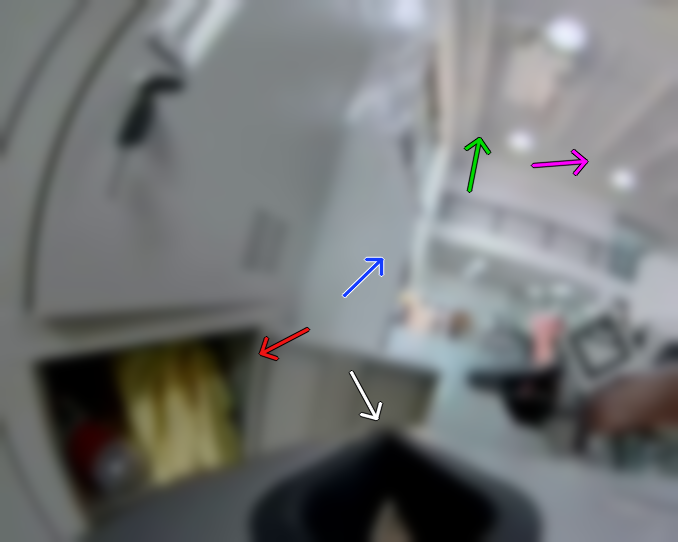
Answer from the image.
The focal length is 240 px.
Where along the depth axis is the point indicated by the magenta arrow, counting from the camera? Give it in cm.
373.2 cm
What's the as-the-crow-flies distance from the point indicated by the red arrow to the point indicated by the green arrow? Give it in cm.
686.4 cm
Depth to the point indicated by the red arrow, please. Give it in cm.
31.2 cm
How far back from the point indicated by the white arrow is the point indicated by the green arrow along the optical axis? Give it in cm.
481.7 cm
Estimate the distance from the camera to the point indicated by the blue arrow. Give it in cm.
53.1 cm
